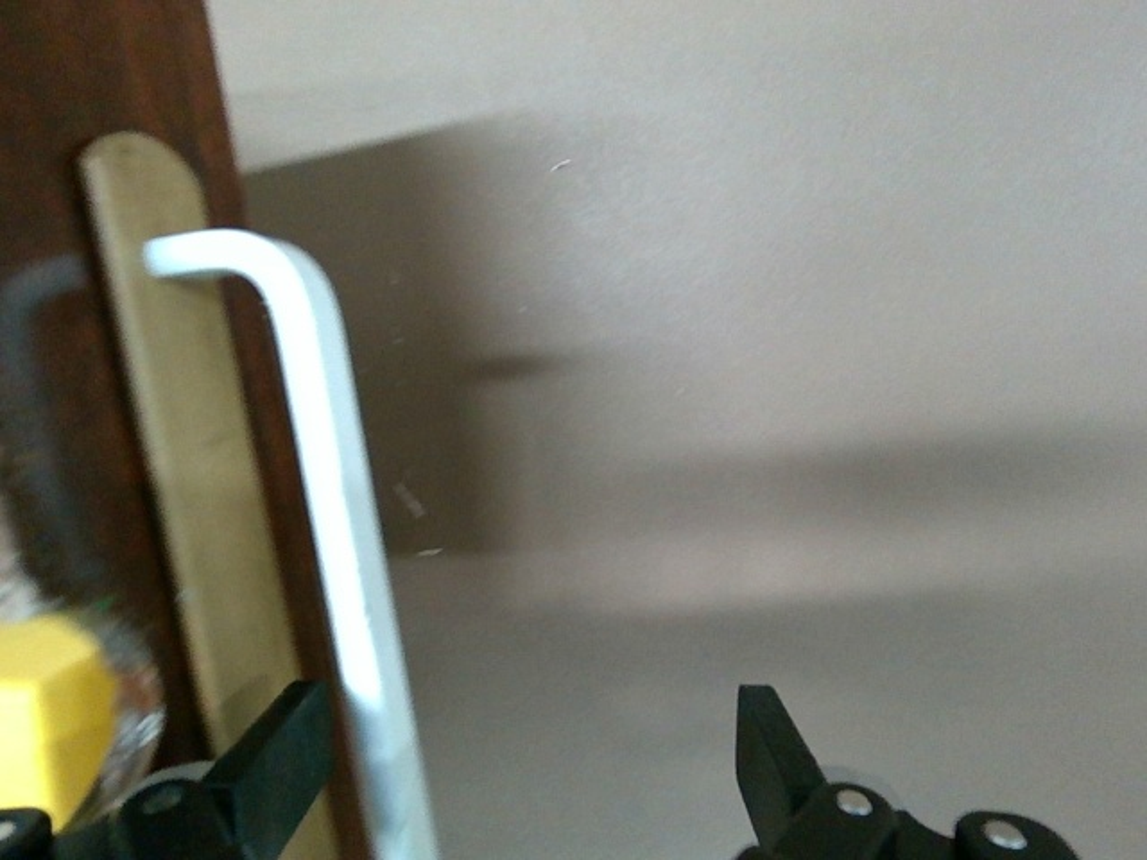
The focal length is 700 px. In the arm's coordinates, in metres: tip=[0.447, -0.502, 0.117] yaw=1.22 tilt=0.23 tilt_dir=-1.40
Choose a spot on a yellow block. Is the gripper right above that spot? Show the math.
Yellow block: pixel (42, 717)
Spot straight below the gripper: (614, 528)
Offset right in the picture ≈ -0.075 m
Offset up in the picture ≈ 0.022 m (as if seen from straight overhead; perspective puts the point's pixel below the landing spot)
Picture right, in the arm's axes = (cos(yaw), sin(yaw)) = (cos(1.22), sin(1.22)) = (0.344, 0.939)
Picture up, in the arm's axes = (-sin(yaw), cos(yaw)) = (-0.939, 0.344)
Move = offset right · picture right + offset up · picture up = -0.075 · (0.344, 0.939) + 0.022 · (-0.939, 0.344) = (-0.046, -0.063) m
Goal = tip + move = (0.447, -0.502) + (-0.046, -0.063) = (0.401, -0.565) m
Distance to move = √((-0.046)² + (-0.063)²) = 0.078 m
Lined up (within 0.02 m)? 0.078 ≥ 0.02, so no
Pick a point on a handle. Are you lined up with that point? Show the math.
Handle: pixel (348, 536)
Spot straight below the gripper: (614, 528)
Offset right in the picture ≈ -0.028 m
Offset up in the picture ≈ 0.048 m
Picture right, in the arm's axes = (cos(yaw), sin(yaw)) = (cos(1.22), sin(1.22)) = (0.344, 0.939)
Picture up, in the arm's axes = (-sin(yaw), cos(yaw)) = (-0.939, 0.344)
Move = offset right · picture right + offset up · picture up = -0.028 · (0.344, 0.939) + 0.048 · (-0.939, 0.344) = (-0.055, -0.010) m
Goal = tip + move = (0.447, -0.502) + (-0.055, -0.010) = (0.392, -0.512) m
Distance to move = √((-0.055)² + (-0.010)²) = 0.056 m
Lined up (within 0.02 m)? 0.056 ≥ 0.02, so no
